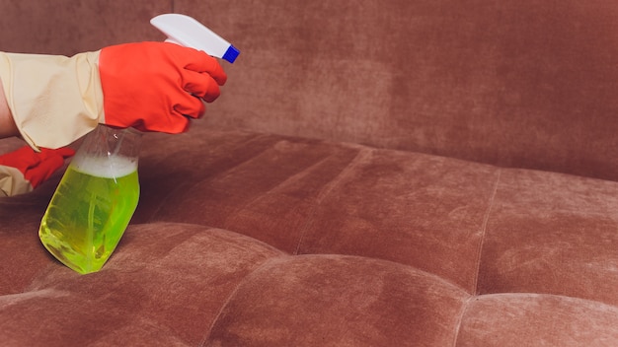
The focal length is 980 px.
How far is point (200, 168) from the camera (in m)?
1.17
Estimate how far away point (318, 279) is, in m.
0.86
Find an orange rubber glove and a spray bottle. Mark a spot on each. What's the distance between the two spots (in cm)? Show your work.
Orange rubber glove: pixel (157, 85), depth ≈ 90.6 cm
Spray bottle: pixel (110, 173), depth ≈ 94.5 cm
Gap across the image ≈ 9.7 cm
Depth gap = 94.5 - 90.6 = 3.9 cm
Total distance = √(gap across the image² + depth gap²) = √(9.7² + 3.9²) = 10.5 cm
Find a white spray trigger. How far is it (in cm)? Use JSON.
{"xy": [193, 35], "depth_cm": 94.2}
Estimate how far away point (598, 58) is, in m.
1.16
